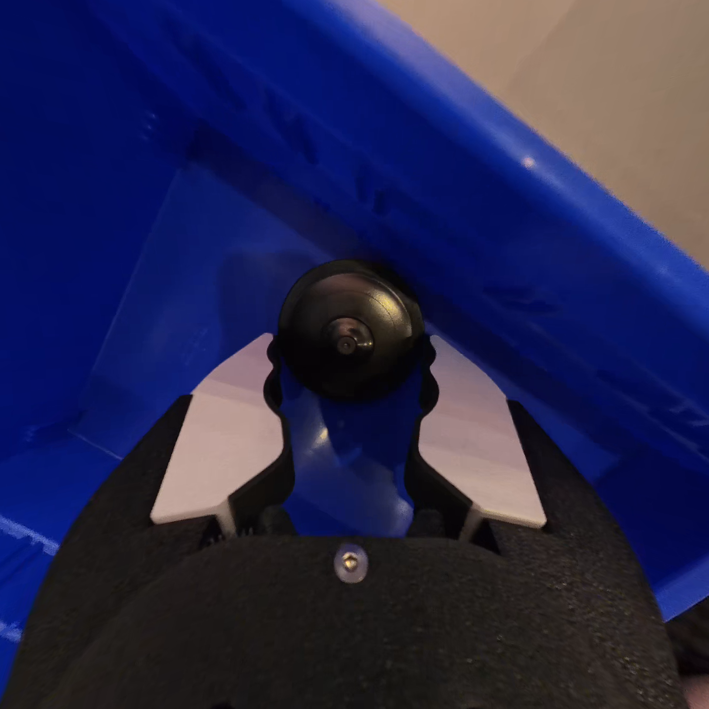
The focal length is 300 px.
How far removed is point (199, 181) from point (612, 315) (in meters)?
0.158

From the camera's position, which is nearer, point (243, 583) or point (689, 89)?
point (243, 583)

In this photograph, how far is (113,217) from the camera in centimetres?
12.0

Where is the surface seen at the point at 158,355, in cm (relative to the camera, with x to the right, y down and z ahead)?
(-10.4, 0.1, 15.8)

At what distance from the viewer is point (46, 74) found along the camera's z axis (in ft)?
0.259

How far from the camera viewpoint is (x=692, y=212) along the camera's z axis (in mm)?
126

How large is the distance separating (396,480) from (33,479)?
0.184 m

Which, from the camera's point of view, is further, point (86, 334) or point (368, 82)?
point (86, 334)

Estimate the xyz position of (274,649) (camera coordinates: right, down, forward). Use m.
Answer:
(-0.011, 0.040, 0.040)

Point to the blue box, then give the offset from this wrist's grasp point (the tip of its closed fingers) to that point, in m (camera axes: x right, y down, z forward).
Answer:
(460, 192), offset (0.019, -0.020, -0.094)

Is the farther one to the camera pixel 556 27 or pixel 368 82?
pixel 556 27

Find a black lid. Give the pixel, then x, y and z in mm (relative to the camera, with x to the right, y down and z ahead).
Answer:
[349, 330], at (-2, -9, 113)

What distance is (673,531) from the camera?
129 millimetres

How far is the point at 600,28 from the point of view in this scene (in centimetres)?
11.1

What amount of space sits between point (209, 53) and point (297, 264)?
82 mm

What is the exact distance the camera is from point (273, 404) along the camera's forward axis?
90 millimetres

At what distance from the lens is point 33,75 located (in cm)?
7.7

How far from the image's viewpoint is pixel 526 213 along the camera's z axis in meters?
0.045
